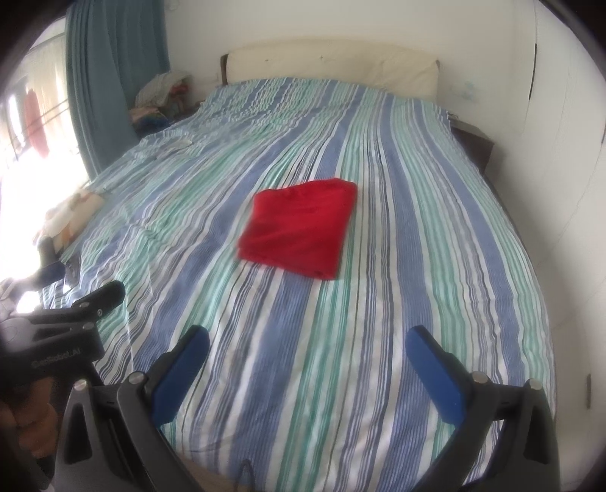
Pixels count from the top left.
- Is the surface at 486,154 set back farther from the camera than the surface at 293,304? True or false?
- True
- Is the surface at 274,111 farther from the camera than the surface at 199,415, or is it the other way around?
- The surface at 274,111
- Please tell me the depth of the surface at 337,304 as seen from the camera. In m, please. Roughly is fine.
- Around 0.35 m
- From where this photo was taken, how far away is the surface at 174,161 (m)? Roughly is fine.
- Around 0.76 m
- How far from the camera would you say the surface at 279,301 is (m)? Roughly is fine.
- Around 0.36 m
